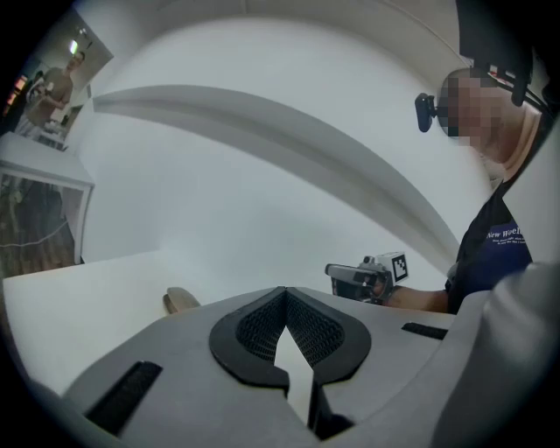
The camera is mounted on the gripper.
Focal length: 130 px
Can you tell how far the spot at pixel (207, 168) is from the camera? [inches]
19.6
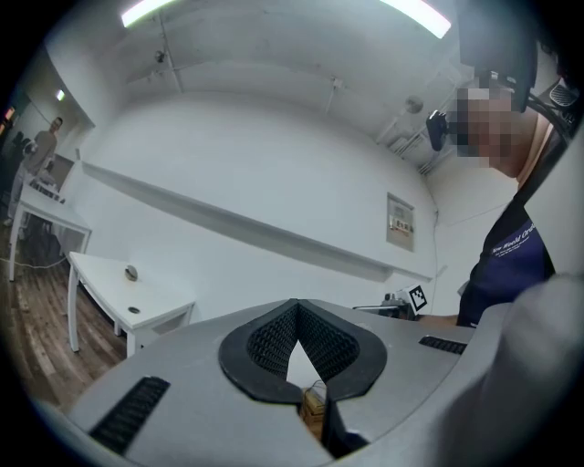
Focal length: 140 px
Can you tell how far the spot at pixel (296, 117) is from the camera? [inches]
53.2
